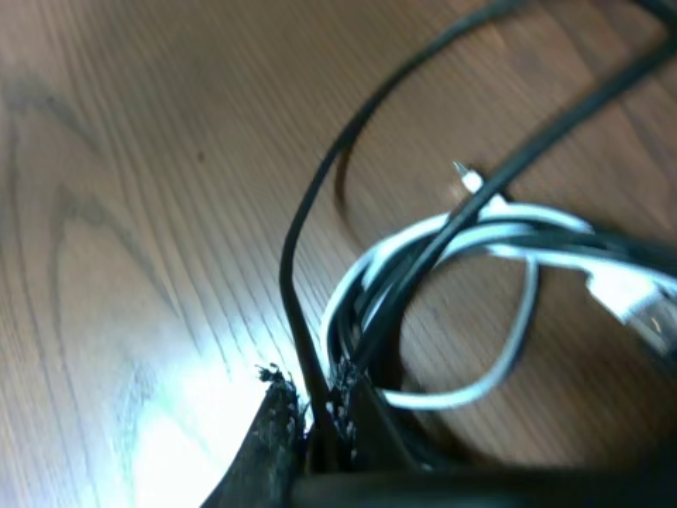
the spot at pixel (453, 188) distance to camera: 7.3 inches.
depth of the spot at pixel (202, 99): 9.0 inches.
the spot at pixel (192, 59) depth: 9.2 inches.
